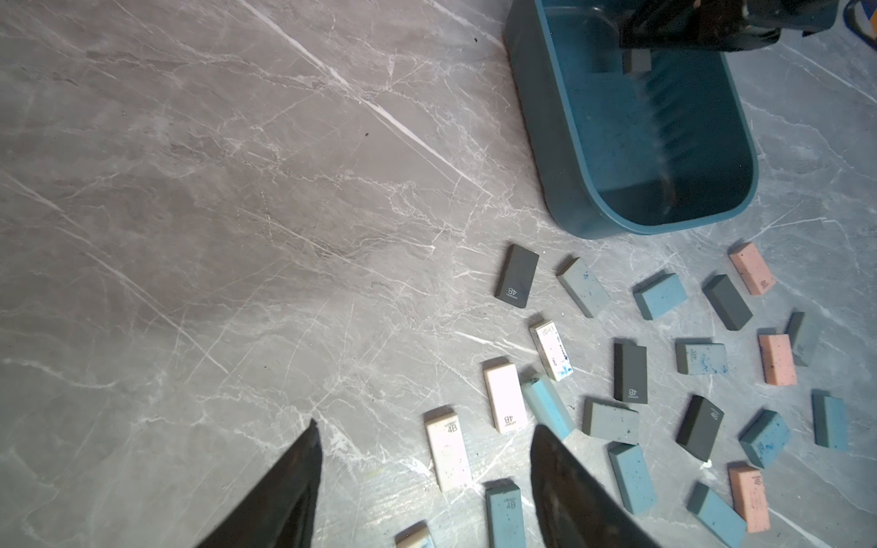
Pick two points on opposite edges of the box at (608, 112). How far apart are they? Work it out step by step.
True size ≈ 16.6 cm
Opposite edges: (527, 133), (733, 81)
Size in the image = √((733 − 527)² + (133 − 81)²) = 212 px
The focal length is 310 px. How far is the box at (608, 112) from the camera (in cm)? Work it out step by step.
Distance from the camera = focal length × true size / size in the image = 310 × 16.6 / 212 = 24.3 cm
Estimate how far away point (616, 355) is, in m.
0.265
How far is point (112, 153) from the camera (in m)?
0.215
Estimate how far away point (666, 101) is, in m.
0.290
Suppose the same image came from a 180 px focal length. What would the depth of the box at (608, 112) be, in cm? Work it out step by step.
Distance from the camera = focal length × true size / size in the image = 180 × 16.6 / 212 = 14.1 cm
